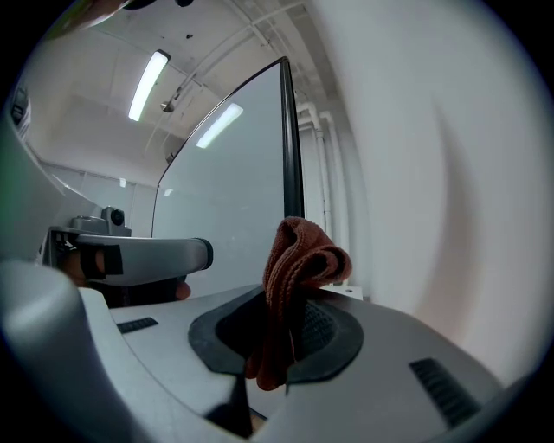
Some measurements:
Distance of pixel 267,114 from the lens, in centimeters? Its depth is about 19.3 centimeters.
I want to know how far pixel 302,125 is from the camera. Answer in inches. It's 62.3 inches away.
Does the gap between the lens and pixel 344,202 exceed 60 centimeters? yes
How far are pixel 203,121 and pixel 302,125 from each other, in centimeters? Somewhere around 165.3 centimeters.
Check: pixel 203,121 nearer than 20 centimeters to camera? no
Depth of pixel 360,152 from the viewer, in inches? 48.2 inches.
